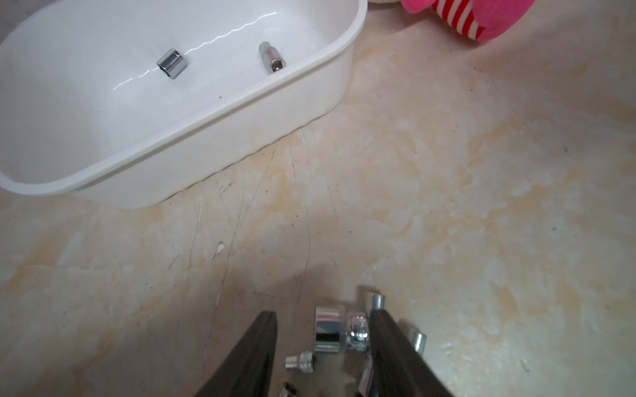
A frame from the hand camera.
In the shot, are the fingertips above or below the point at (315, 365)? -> The fingertips appear above the point at (315, 365) in the shot.
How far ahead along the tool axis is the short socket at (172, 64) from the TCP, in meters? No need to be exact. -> Looks like 0.18 m.
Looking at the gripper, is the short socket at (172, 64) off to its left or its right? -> My answer: left.
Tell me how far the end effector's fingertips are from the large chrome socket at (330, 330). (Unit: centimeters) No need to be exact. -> I'd put it at 3 cm.
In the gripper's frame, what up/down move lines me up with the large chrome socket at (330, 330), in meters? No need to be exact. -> Move the gripper 0.03 m down.
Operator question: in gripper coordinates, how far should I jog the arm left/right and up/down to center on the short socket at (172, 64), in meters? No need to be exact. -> You'd move 0.14 m left and 0.10 m up.
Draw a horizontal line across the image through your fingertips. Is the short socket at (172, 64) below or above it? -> The short socket at (172, 64) appears above the fingertips in the image.
